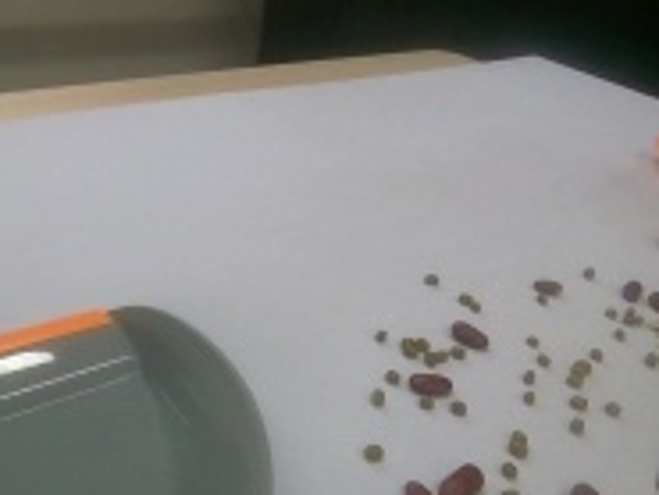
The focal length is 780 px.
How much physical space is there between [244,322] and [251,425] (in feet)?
0.308

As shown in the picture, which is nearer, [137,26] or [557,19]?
[557,19]

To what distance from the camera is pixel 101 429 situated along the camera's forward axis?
21.9 cm

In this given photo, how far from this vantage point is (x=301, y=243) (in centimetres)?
34.8

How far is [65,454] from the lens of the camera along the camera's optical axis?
0.208 m

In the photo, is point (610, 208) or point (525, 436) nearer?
point (525, 436)

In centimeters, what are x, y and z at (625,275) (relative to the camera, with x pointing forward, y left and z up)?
(37.2, -13.4, -1.4)

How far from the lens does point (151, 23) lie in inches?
67.54

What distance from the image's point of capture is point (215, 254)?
326mm

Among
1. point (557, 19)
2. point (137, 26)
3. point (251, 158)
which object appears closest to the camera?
point (251, 158)

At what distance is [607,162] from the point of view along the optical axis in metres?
0.515

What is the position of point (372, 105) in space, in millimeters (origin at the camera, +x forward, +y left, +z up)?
(541, -27, 96)

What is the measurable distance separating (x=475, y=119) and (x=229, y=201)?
0.236 metres

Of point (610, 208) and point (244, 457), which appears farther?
point (610, 208)

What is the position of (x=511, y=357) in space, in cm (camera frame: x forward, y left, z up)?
(29.5, -6.7, -4.2)

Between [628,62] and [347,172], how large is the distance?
2.574 ft

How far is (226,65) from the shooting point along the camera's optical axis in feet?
6.301

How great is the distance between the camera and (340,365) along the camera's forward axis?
0.892 feet

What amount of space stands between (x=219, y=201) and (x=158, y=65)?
1.499 m

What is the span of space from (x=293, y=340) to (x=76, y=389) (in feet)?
0.274

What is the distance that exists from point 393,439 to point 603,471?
66mm

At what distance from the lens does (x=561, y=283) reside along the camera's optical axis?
357 millimetres

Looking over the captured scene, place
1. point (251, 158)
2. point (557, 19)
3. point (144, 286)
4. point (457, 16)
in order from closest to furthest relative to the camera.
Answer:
point (144, 286), point (251, 158), point (557, 19), point (457, 16)
